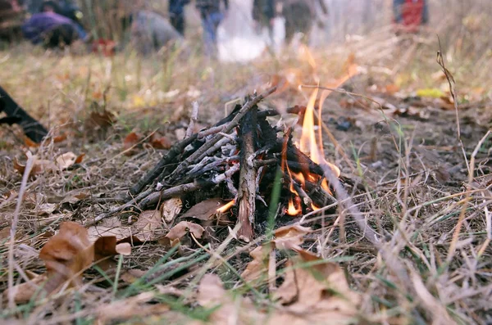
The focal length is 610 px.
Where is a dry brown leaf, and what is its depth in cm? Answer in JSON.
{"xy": [75, 254], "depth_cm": 68.6}
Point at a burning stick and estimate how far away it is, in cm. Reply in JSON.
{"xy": [248, 177], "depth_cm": 80.8}
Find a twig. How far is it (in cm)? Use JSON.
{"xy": [15, 222], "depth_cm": 66.6}
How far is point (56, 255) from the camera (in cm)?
68.1
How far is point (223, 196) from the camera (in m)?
0.860
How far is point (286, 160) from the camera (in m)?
0.865
